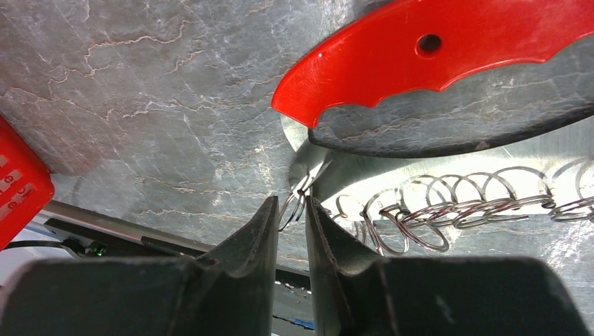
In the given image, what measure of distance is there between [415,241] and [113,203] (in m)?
0.239

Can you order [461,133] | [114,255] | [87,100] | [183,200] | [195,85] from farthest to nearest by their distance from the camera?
[114,255] > [183,200] > [87,100] > [195,85] > [461,133]

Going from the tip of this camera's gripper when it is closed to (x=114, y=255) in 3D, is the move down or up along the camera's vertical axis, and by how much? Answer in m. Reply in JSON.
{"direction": "down", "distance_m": 0.071}

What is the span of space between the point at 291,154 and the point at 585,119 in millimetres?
102

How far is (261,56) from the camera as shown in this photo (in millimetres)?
112

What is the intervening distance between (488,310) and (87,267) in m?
0.044

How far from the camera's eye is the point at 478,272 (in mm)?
33

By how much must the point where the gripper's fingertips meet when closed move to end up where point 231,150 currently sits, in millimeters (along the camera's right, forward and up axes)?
(-31, 5, 27)

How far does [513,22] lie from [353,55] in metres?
0.042

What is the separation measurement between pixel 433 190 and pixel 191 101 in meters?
0.114

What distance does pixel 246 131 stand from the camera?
0.463 ft

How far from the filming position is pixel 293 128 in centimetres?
13.0

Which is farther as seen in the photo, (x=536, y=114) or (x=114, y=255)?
(x=114, y=255)

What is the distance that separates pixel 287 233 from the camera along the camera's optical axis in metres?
0.188

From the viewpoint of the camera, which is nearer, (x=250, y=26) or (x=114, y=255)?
(x=250, y=26)

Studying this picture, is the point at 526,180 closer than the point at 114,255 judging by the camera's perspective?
Yes

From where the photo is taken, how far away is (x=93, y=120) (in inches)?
7.11

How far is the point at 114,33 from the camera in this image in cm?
13.0

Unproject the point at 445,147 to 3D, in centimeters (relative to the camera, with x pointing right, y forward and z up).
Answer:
(5.5, 11.0, 0.8)

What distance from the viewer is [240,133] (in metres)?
0.143

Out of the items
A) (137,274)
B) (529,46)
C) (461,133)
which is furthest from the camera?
(461,133)

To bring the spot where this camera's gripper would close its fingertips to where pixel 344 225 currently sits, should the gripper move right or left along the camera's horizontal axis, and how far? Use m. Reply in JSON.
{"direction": "right", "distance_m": 0.028}

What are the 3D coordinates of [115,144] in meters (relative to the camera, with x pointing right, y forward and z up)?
(-0.114, 0.190, 0.015)

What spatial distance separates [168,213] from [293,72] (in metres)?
0.168

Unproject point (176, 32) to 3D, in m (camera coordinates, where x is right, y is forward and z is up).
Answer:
(-0.047, 0.119, 0.054)

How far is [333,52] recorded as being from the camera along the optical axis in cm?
9.8

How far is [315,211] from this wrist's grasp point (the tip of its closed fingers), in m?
0.030
